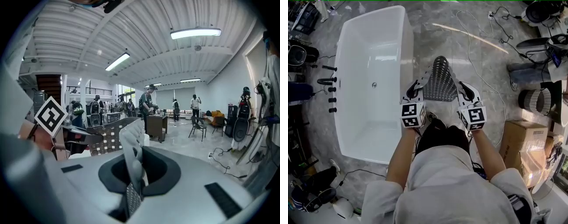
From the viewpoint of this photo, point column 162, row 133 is 1.63 m away.
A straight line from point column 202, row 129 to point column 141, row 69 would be 3.64 m long.
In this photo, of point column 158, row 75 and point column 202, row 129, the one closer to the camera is point column 202, row 129.
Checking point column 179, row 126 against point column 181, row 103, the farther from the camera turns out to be point column 181, row 103.
